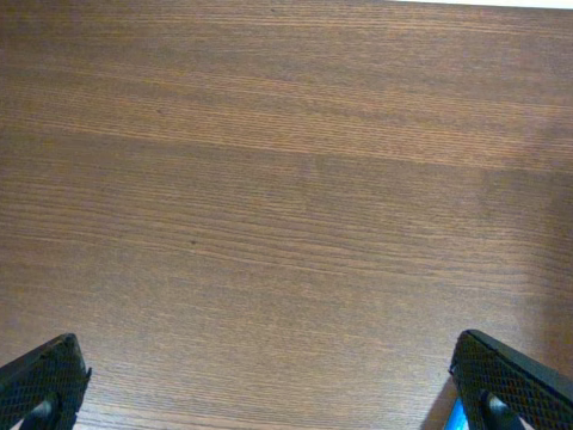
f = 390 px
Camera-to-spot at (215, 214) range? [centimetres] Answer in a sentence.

The spot at (215, 214) has a depth from the camera of 35.7 centimeters.

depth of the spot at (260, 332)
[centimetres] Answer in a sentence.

The spot at (260, 332) lies at roughly 34.5 centimeters from the camera.

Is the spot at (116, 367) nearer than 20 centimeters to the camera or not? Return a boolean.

False

